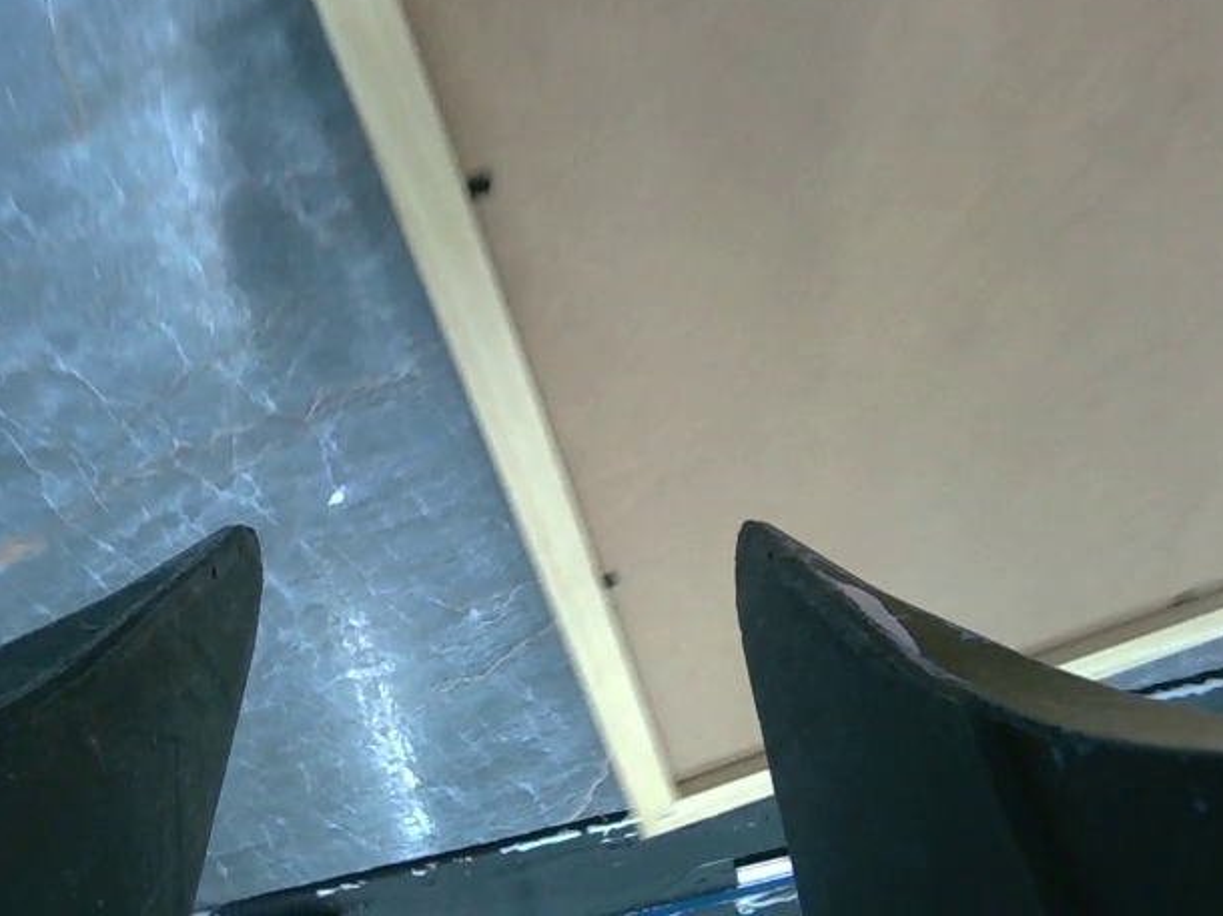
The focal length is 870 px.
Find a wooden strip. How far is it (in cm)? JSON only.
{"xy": [377, 29], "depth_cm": 17.9}
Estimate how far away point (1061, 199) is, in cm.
21.8
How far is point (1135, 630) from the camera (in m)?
0.314
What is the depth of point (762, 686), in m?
0.132
